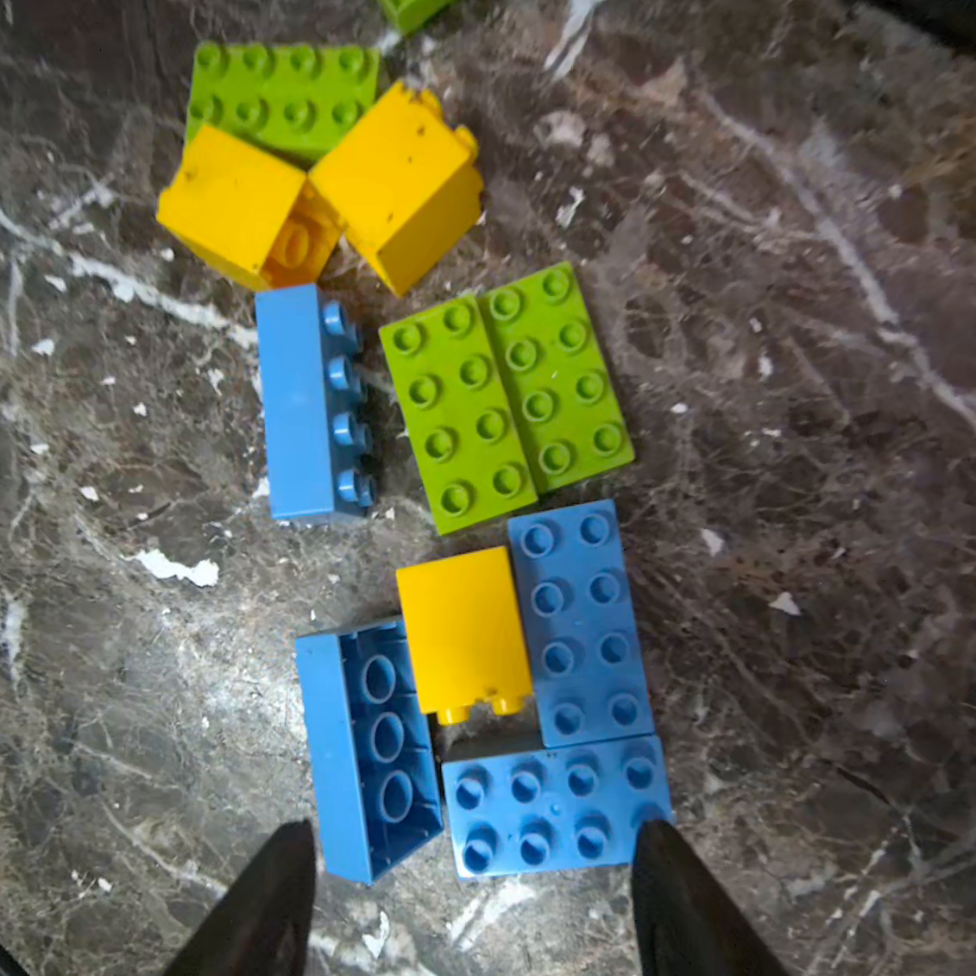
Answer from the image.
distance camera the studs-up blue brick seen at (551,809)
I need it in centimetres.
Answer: About 16.8 cm.
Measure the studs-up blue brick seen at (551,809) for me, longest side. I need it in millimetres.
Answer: It comes to about 64 mm.
